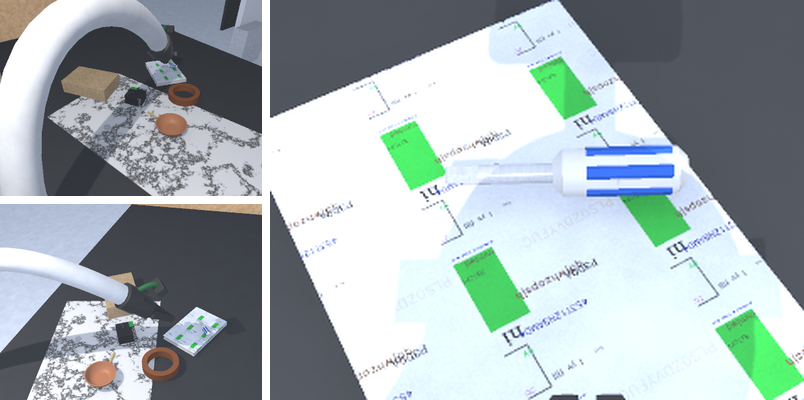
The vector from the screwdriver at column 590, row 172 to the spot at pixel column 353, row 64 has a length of 4.5 inches.
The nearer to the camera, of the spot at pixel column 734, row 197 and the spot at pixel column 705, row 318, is the spot at pixel column 705, row 318.
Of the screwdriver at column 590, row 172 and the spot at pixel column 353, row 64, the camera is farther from the spot at pixel column 353, row 64.
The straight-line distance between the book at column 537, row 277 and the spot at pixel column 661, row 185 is 1.8 inches.
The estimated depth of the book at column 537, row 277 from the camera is 8.5 inches.
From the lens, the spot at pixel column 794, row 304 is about 8.2 inches away.
